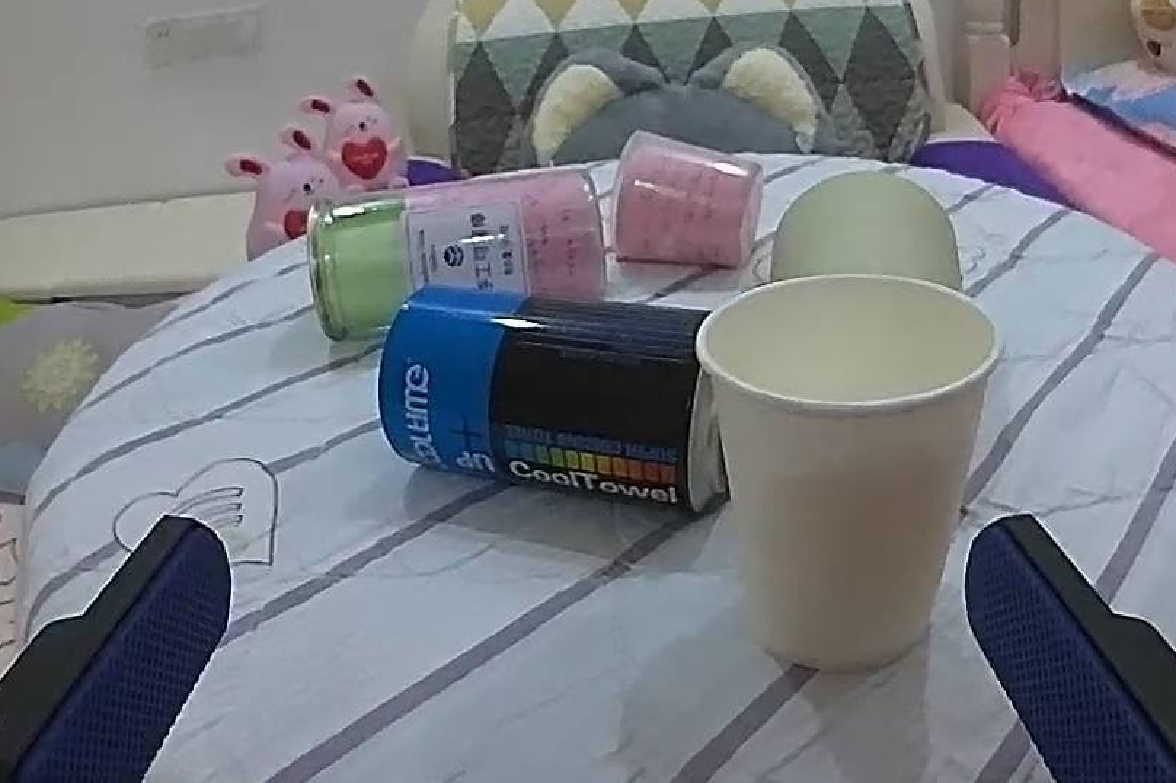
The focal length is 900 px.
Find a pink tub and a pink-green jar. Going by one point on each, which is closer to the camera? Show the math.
Pink tub: pixel (686, 200), depth: about 43.9 cm
Pink-green jar: pixel (453, 248), depth: about 38.9 cm
Compare the depths: 38.9 < 43.9
Answer: pink-green jar
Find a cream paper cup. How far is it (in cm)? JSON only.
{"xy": [849, 462], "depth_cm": 17.7}
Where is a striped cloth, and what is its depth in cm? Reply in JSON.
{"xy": [467, 706], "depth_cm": 20.6}
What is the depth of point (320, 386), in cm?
37.0
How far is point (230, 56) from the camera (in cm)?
145.1
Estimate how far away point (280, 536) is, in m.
0.273
